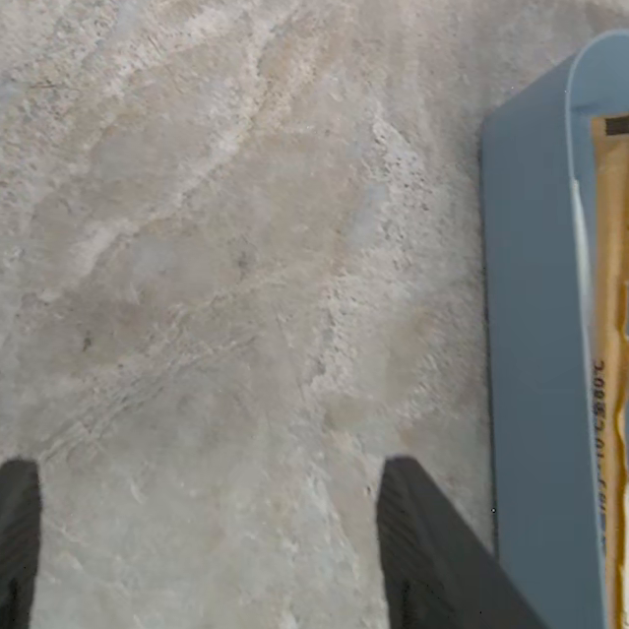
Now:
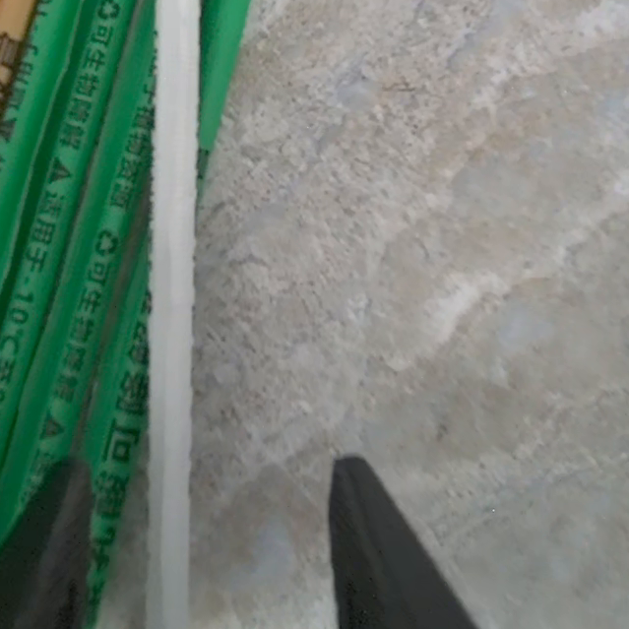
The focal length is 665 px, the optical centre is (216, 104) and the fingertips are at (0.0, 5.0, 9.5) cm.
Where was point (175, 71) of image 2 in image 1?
out of view
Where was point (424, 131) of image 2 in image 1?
[65, 116]
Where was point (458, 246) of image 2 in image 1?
[95, 201]
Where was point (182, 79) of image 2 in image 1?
out of view
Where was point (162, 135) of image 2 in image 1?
out of view
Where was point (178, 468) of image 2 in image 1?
out of view
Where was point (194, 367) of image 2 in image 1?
out of view
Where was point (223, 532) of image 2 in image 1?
out of view
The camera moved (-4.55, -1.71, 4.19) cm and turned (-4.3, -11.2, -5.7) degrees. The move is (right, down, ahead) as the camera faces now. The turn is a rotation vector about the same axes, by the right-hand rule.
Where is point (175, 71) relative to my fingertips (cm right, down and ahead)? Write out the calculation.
In image 1: out of view, so can't triangulate
Estimated depth ≈ 11.9 cm
Right of the camera = (x - centre x) × depth / focal length = (175 - 216) × 11.9 / 665 = -0.7 cm
Down from the camera = (y - centre y) × depth / focal length = (71 - 104) × 11.9 / 665 = -0.6 cm
From the fingertips = (right, down, depth) - fingertips = (-0.7, -0.6, 11.9) - (0.0, 5.0, 9.5) = (-0.7, -5.6, 2.4) cm
Between the fingers? no
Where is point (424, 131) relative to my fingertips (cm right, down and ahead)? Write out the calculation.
In image 1: (65, 116)
Lens distortion: small
With the camera's turn undone = (65, 116) rotated by (4.3, 11.2, 5.7) degrees = (199, 58)
Disparity in x = 199 - 424 = -225 px
Pixels from centre = 199 - 216 = -17 px
Depth = (focal length × move right - pixels from centre × move ahead) / disparity = (665 × (-4.55) - (-17) × 4.19) / (-225) = (-3025.75 - (-71.23)) / (-225) = -2954.52 / (-225) = 13.1 cm
Right of the camera = (x - centre x) × depth / focal length = (424 - 216) × 13.1 / 665 = 4.1 cm
Down from the camera = (y - centre y) × depth / focal length = (131 - 104) × 13.1 / 665 = 0.5 cm
From the fingertips = (right, down, depth) - fingertips = (4.1, 0.5, 13.1) - (0.0, 5.0, 9.5) = (4.1, -4.5, 3.6) cm
Between the fingers? no
